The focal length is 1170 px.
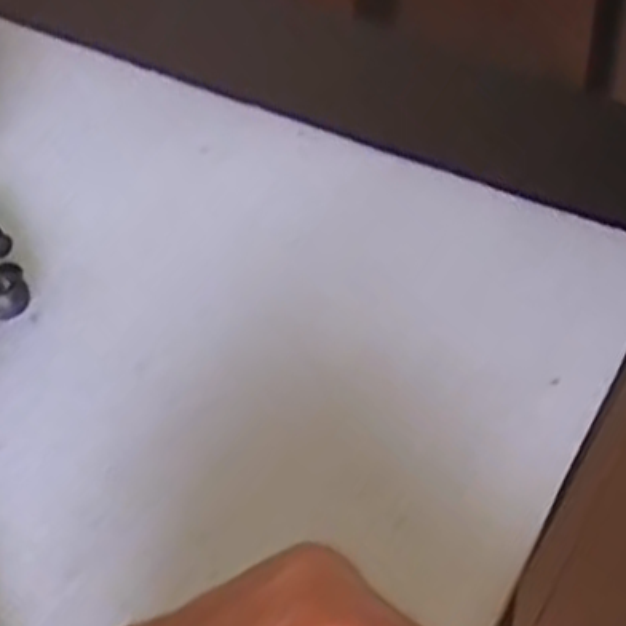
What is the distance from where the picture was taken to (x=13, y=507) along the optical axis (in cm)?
34.9

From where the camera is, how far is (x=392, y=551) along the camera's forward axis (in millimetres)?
337

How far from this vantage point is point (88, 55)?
0.494 meters

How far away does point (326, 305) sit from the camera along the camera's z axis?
39.0 cm

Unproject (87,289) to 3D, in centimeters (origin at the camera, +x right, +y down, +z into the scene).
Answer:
(-7.6, -0.8, 40.6)

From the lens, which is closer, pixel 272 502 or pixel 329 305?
pixel 272 502

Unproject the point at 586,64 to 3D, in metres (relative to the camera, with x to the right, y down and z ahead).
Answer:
(0.310, -0.282, 1.300)

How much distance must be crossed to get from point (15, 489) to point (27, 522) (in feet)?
0.040

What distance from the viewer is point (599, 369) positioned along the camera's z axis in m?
0.368

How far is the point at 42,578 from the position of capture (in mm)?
333

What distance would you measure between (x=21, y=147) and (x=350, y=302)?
0.147 meters

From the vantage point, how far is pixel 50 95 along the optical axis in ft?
1.549

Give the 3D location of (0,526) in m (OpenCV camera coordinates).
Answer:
(-0.089, 0.061, 0.346)

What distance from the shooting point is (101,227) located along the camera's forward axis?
1.390 ft

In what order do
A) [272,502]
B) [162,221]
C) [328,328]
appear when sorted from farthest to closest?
[162,221]
[328,328]
[272,502]

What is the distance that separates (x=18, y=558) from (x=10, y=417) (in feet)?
0.161

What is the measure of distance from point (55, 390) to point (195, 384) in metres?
0.044

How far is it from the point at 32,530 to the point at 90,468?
24mm

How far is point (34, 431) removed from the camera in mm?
366

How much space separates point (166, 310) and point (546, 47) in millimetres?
997

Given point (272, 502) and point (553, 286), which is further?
point (553, 286)

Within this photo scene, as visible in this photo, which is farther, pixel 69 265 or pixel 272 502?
pixel 69 265

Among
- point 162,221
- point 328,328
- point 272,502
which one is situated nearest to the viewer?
point 272,502
